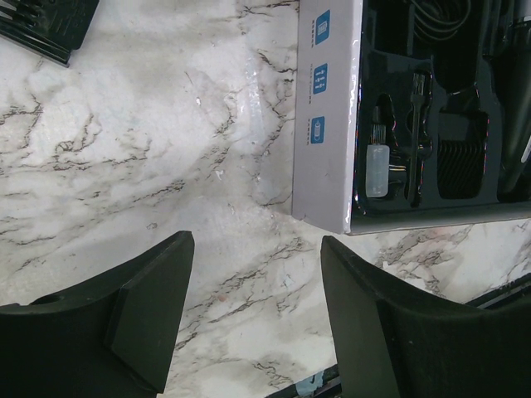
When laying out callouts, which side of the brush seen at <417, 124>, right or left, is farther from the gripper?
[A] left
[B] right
[B] right
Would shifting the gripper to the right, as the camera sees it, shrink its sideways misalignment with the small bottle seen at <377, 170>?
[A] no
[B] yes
[B] yes
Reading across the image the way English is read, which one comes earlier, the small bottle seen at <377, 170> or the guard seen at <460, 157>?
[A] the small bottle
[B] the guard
[A] the small bottle
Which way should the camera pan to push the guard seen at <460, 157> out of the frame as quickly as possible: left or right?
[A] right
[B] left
[B] left
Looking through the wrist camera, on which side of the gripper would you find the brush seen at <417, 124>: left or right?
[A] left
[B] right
[B] right
